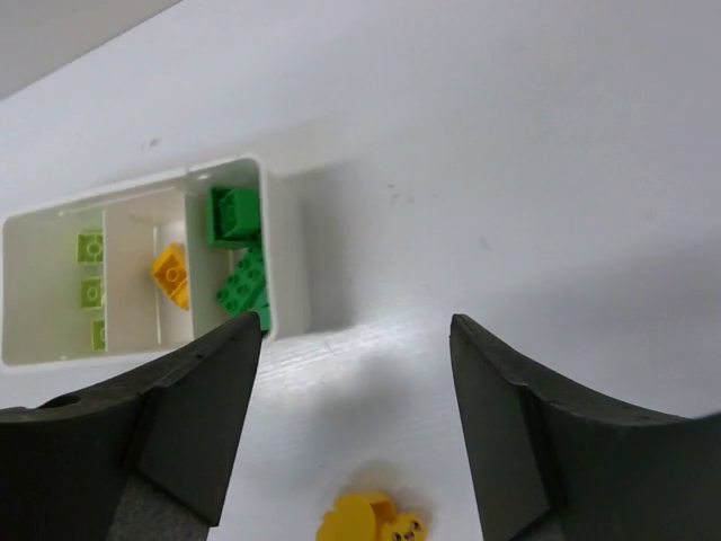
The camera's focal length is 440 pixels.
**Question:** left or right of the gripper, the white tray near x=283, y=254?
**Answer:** Hmm, left.

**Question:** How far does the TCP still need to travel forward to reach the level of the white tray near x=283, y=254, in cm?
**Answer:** It's 14.2 cm.

